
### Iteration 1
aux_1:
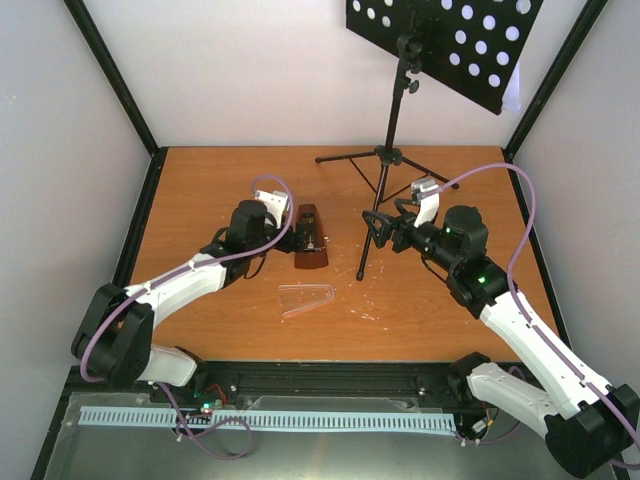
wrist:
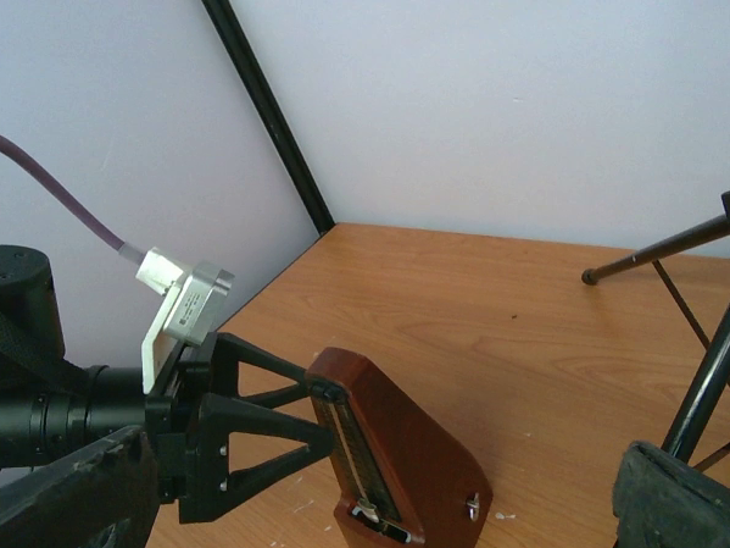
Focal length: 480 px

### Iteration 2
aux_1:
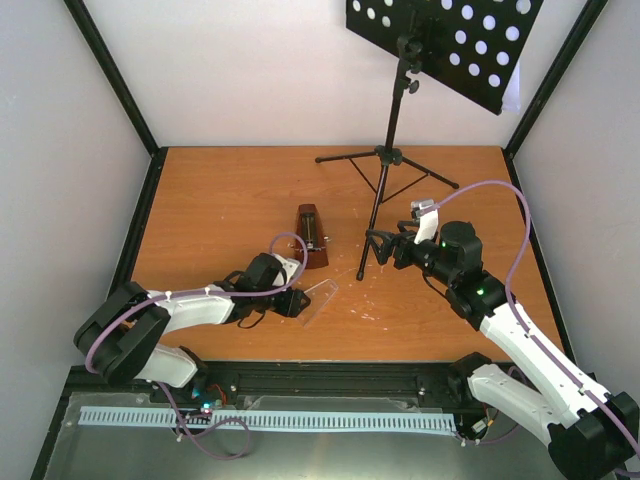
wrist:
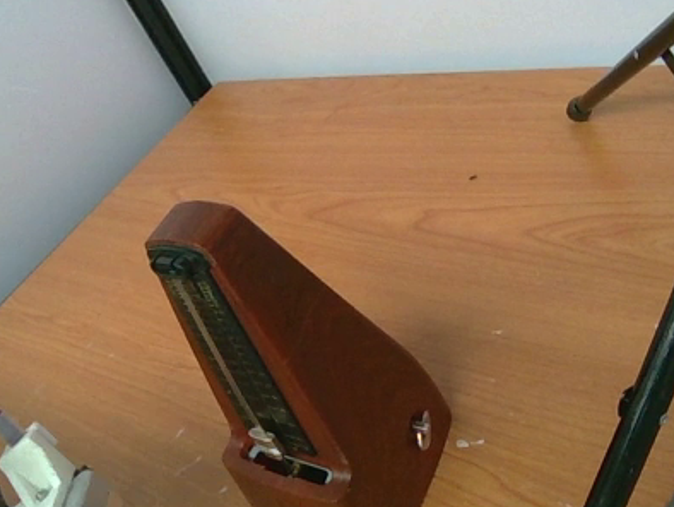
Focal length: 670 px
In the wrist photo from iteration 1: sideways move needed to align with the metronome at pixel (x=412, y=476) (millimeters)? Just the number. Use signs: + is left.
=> -17
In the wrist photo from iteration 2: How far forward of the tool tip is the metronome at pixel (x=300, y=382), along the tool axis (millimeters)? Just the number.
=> 166
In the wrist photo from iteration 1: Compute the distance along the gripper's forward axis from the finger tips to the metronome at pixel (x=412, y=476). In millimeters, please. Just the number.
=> 152
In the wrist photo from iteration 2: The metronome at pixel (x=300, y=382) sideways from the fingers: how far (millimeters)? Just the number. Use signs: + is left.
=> +15
